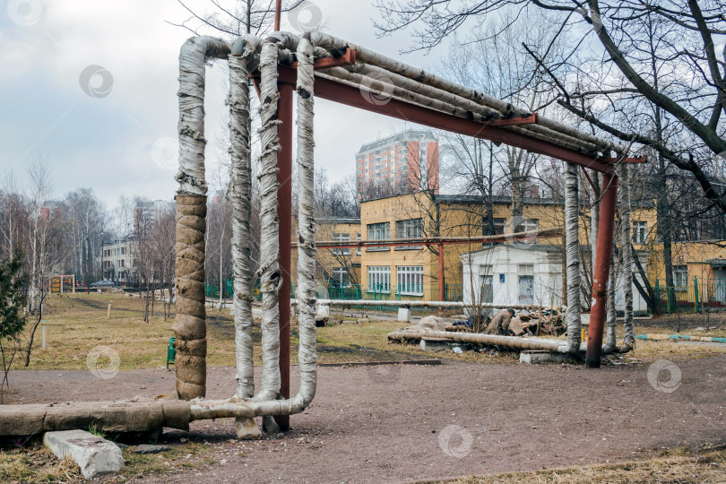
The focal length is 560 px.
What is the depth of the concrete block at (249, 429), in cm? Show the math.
Endpoints: (236, 431), (261, 431)
Physical size ≈ 24.2 cm
Size in pixels = 261 - 236 = 25 px
Distance from the camera = focal length · physical size / size in pixels = 560 · 24.2 / 25 = 542.1 cm
